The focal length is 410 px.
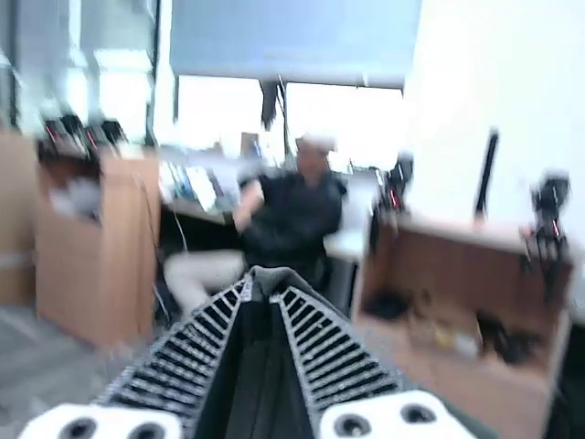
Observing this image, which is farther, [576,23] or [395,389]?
[576,23]

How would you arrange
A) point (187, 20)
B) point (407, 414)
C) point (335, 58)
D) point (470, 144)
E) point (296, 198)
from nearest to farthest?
point (407, 414) → point (296, 198) → point (470, 144) → point (335, 58) → point (187, 20)

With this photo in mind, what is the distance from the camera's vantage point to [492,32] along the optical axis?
1809 mm

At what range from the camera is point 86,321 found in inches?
78.57

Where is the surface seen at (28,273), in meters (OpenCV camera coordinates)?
(-1.436, 0.334, 2.377)

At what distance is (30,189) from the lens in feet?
7.658

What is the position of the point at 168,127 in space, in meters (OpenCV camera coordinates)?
(-0.803, -0.619, 2.973)

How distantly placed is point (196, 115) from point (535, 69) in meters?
1.970

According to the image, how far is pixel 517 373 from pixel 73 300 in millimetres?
1911

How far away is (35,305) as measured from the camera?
8.031 feet

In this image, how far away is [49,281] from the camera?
7.250ft

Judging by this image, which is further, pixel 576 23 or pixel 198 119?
pixel 198 119

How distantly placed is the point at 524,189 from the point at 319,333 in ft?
6.328

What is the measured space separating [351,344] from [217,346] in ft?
0.100

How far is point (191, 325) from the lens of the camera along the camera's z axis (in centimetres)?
10.2

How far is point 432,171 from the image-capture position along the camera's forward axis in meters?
1.968

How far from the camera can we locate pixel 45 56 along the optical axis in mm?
3052
